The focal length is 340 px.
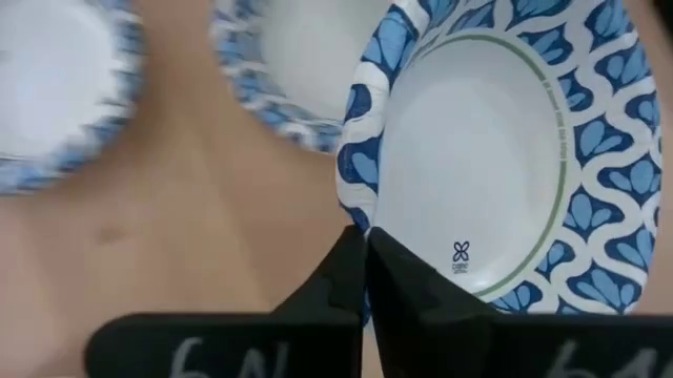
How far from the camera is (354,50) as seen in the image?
10.48 inches

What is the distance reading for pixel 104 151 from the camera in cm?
25.5

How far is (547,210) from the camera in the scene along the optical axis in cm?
17.0

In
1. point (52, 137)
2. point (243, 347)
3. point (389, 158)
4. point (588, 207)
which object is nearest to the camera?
point (243, 347)

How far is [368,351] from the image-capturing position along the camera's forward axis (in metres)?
0.25

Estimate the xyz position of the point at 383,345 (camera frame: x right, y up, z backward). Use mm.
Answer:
(12, -42, -91)

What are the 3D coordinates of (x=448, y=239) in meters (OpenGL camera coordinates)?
(0.051, -0.023, -0.155)

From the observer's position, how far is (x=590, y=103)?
6.21 inches

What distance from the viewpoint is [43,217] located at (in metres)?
0.25

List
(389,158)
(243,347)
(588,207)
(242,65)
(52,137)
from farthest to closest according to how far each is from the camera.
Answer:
(52,137)
(242,65)
(588,207)
(389,158)
(243,347)

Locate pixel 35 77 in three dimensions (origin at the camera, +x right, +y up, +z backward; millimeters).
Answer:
(-220, 82, -247)

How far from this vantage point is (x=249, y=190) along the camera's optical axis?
25.7cm

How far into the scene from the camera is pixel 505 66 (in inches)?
6.02

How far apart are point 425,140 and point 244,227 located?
0.526 ft

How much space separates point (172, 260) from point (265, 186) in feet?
0.29

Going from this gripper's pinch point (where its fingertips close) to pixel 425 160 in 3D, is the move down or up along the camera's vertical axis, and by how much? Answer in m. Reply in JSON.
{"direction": "up", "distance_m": 0.031}

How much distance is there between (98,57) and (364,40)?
0.20 meters

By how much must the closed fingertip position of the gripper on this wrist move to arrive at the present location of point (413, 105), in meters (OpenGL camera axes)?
(0.021, 0.053, -0.031)

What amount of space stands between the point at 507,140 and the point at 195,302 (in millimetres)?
231

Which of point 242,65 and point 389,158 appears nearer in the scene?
point 389,158

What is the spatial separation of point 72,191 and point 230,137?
12.4cm

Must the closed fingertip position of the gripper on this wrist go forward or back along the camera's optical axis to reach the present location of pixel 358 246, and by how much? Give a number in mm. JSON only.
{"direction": "back", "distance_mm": 21}

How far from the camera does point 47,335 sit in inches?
9.63

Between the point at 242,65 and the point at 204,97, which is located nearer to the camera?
the point at 242,65

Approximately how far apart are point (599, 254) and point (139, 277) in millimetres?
285

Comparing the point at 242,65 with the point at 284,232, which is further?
the point at 284,232

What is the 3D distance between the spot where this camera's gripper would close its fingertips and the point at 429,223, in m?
0.05
